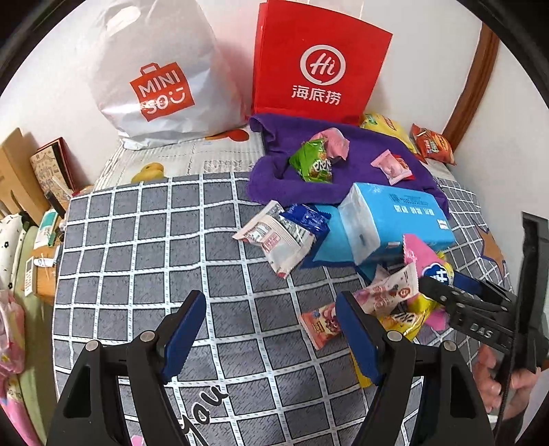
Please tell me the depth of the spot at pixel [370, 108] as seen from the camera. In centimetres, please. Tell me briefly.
44.9 centimetres from the camera.

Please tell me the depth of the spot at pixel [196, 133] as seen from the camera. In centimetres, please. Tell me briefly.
33.0 centimetres from the camera.

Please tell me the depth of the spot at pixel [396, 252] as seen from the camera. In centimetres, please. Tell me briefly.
21.2 centimetres from the camera.

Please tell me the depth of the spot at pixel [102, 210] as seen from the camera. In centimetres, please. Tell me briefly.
21.4 centimetres from the camera.

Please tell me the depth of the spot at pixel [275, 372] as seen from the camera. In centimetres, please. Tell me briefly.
15.7 centimetres from the camera.

